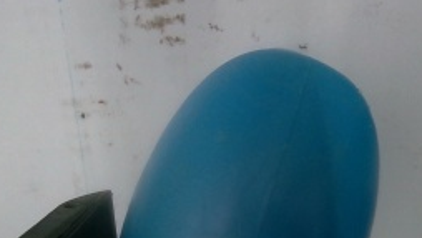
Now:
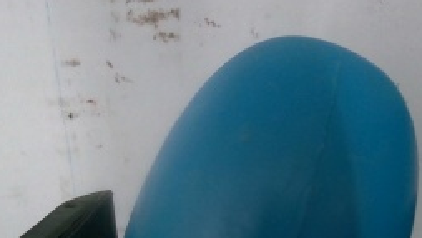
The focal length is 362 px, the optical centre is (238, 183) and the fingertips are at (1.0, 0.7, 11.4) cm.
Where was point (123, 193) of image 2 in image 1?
[130, 187]
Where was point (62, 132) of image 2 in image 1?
[75, 131]
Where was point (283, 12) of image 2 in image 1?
[283, 16]
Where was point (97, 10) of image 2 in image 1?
[107, 16]
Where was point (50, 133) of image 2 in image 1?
[64, 132]
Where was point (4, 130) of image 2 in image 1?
[21, 129]
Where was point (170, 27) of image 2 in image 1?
[175, 31]
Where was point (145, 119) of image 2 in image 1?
[152, 118]
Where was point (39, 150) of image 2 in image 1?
[53, 148]
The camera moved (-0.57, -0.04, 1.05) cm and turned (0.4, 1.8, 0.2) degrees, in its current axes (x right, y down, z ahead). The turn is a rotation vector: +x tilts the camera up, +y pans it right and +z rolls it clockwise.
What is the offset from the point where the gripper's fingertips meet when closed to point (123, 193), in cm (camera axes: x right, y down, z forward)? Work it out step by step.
In image 1: (130, 187)
Lens distortion: small
Corrected for the turn = (130, 187) rotated by (-0.4, -1.8, -0.2) degrees = (118, 190)
Parallax in x = 118 − 123 = -5 px, too small to triangulate
Estimated depth ≈ 23.7 cm
Right of the camera = (x − centre x) × depth / focal length = (123 − 238) × 23.7 / 362 = -7.5 cm
Down from the camera = (y − centre y) × depth / focal length = (193 − 183) × 23.7 / 362 = 0.7 cm
From the fingertips = (right, down, depth) − fingertips = (-7.5, 0.7, 23.7) − (1.0, 0.7, 11.4) = (-8.5, 0.0, 12.3) cm
Is that point where the fingertips would close? no
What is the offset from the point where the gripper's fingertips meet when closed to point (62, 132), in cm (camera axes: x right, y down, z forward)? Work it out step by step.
In image 1: (75, 131)
Lens distortion: small
Corrected for the turn = (75, 131) rotated by (-0.4, -1.8, -0.2) degrees = (61, 133)
Parallax in x = 61 − 62 = -1 px, too small to triangulate
Estimated depth ≈ 22.6 cm
Right of the camera = (x − centre x) × depth / focal length = (62 − 238) × 22.6 / 362 = -11.0 cm
Down from the camera = (y − centre y) × depth / focal length = (132 − 183) × 22.6 / 362 = -3.2 cm
From the fingertips = (right, down, depth) − fingertips = (-11.0, -3.2, 22.6) − (1.0, 0.7, 11.4) = (-12.0, -3.9, 11.2) cm
Is that point where the fingertips would close? no
